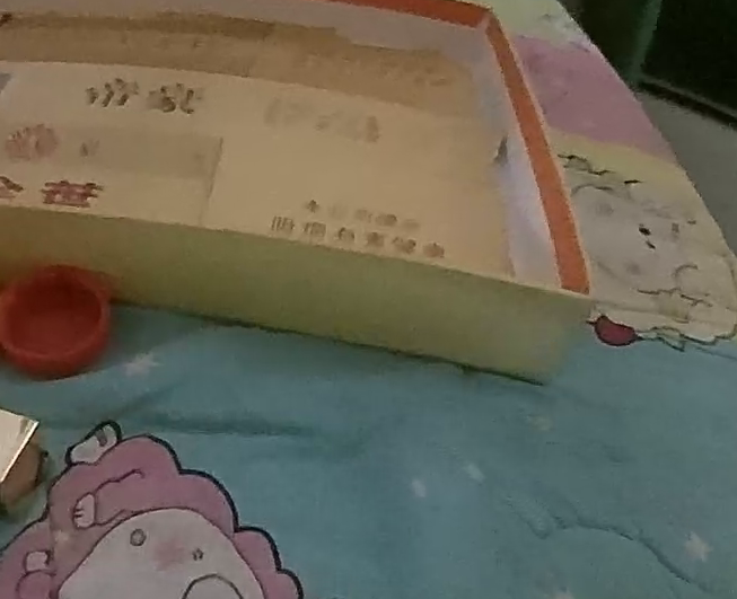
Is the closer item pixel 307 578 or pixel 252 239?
pixel 307 578

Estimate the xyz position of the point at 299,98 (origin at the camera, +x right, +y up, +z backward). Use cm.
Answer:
(-2.5, 8.4, -28.2)

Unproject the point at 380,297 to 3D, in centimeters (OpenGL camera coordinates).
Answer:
(0.3, 0.1, -17.9)

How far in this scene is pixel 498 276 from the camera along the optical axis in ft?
0.570

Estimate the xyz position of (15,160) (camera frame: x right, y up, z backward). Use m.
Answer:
(-0.124, 0.055, -0.227)

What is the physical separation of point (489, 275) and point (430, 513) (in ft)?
0.195

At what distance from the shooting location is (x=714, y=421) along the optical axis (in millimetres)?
204

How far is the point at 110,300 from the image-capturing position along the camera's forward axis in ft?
0.597

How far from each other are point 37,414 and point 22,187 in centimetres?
10.0

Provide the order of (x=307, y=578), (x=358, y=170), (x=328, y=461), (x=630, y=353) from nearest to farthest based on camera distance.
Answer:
1. (x=307, y=578)
2. (x=328, y=461)
3. (x=630, y=353)
4. (x=358, y=170)

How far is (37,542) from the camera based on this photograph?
0.131m

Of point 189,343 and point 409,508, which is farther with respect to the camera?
point 189,343

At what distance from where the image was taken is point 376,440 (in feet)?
0.555

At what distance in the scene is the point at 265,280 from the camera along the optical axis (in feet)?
0.584

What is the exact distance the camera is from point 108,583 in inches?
5.05

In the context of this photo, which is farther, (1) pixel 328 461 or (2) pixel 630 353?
(2) pixel 630 353

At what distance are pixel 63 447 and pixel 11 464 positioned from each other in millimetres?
23

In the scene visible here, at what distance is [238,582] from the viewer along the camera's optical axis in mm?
135

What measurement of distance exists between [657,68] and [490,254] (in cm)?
198.2

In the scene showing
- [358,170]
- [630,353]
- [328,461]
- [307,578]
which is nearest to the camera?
[307,578]

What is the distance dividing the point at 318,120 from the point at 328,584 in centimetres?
18.7

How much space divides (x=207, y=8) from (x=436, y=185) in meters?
0.179

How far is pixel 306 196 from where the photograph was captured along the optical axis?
23.5 centimetres
